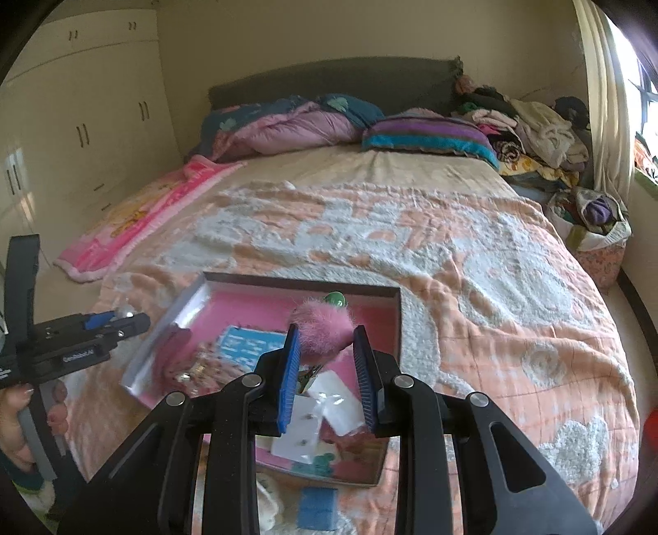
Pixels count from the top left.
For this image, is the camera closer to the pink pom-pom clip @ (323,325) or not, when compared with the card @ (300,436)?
Yes

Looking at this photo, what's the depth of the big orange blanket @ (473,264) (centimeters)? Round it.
The camera is 37 centimeters from the big orange blanket @ (473,264).

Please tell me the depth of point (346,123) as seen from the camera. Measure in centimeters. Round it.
About 110 centimeters.

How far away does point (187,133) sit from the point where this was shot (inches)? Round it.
Approximately 86 inches.

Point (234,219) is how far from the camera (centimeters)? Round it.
Maybe 60 centimeters.

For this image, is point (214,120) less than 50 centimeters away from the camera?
No

